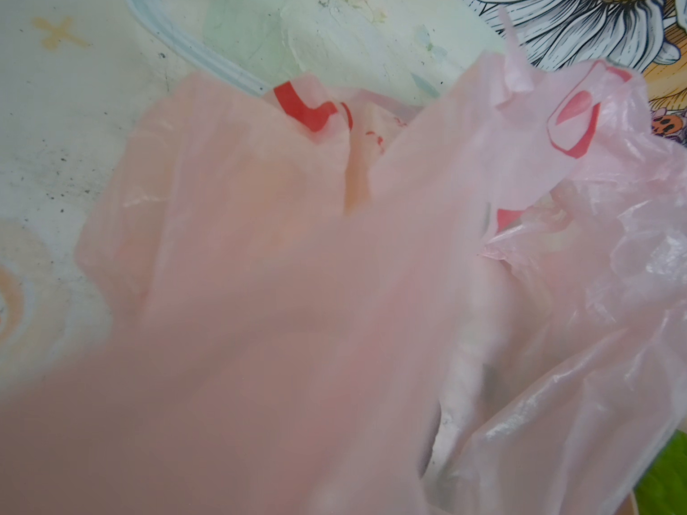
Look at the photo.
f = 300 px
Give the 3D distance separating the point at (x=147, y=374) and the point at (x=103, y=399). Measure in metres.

roughly 0.017m

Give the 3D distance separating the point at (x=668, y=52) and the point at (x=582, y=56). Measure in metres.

roughly 0.100m

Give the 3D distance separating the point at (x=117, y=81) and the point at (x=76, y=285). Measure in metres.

roughly 0.105m

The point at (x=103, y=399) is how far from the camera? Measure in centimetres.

roughly 12.0cm

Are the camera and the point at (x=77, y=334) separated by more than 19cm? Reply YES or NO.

NO

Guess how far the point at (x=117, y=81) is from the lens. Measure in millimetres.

roughly 153mm

